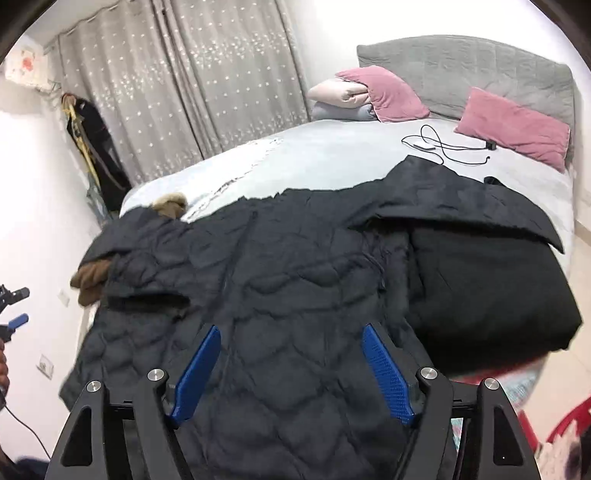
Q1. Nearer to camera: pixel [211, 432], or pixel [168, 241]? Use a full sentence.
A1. When pixel [211, 432] and pixel [168, 241] are compared by distance to the camera, the closer is pixel [211, 432].

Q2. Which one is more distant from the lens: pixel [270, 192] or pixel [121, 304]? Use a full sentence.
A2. Depth comparison of pixel [270, 192] and pixel [121, 304]: the farther is pixel [270, 192].

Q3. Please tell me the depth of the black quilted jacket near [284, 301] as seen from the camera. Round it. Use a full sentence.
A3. The distance between the lens and the black quilted jacket near [284, 301] is 29 centimeters.

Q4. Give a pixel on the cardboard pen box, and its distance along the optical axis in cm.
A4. This image doesn't seem to have a cardboard pen box in it.

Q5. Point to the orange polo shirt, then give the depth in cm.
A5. This image doesn't seem to have an orange polo shirt in it.

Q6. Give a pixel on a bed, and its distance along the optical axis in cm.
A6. [330, 155], 88 centimeters

